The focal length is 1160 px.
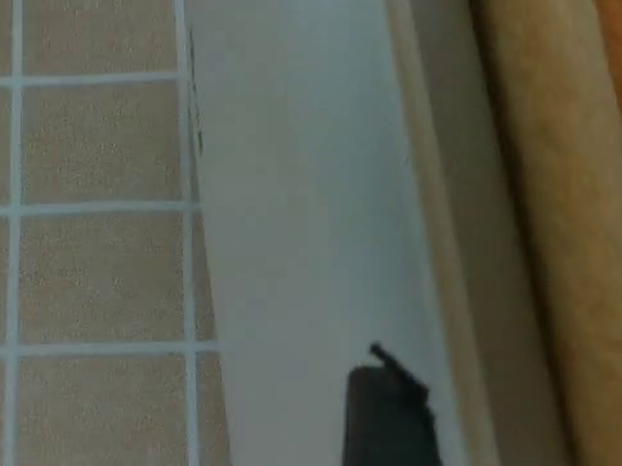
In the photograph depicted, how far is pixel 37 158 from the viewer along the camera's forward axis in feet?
1.05

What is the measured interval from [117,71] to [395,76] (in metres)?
0.19

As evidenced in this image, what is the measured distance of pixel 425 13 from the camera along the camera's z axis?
15.6 centimetres

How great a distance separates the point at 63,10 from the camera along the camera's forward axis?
33.3 centimetres

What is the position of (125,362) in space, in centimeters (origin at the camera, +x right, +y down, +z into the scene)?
(-5.0, 3.5, 31.0)

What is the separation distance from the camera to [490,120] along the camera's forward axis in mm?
152

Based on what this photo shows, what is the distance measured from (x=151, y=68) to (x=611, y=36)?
0.24 m

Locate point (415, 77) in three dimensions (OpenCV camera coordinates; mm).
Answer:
(14, -20, 153)

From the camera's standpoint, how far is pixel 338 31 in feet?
0.55

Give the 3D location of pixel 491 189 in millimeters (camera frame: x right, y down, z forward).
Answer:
(23, -6, 149)

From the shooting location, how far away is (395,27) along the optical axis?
0.15 metres

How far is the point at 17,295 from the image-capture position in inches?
12.14

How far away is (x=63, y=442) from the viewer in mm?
301

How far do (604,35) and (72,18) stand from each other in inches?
9.62

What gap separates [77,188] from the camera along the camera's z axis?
1.050 ft
